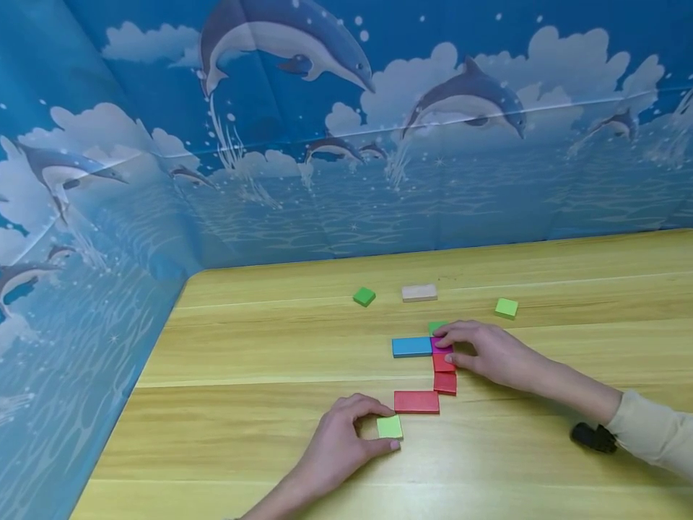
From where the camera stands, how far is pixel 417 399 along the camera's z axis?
1.555 feet

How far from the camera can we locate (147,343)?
627 millimetres

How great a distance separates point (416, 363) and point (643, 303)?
0.366m

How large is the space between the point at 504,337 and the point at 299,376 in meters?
0.308

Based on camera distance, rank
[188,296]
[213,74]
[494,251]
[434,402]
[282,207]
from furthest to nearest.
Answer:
[188,296], [494,251], [282,207], [434,402], [213,74]

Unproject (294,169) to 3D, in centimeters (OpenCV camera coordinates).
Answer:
(-7.5, -14.6, 50.4)

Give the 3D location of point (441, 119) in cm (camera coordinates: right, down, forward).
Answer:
(11.9, -19.4, 42.4)

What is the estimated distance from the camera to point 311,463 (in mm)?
386

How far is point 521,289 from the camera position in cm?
56.5

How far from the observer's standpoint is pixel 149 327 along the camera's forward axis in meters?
0.626

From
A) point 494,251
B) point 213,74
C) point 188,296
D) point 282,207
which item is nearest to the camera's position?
point 213,74

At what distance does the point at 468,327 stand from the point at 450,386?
0.097 meters

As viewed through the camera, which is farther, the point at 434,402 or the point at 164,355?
the point at 164,355

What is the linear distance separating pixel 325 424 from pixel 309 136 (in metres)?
0.402

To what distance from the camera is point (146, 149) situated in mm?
516

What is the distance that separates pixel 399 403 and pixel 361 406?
64 millimetres

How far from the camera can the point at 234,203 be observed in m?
0.575

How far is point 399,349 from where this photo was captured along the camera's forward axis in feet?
1.730

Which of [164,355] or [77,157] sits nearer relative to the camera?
[77,157]

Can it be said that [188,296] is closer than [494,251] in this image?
No

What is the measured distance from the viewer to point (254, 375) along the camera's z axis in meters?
0.558

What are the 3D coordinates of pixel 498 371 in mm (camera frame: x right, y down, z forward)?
(185, 150, 411)

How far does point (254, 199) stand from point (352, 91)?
25.3cm
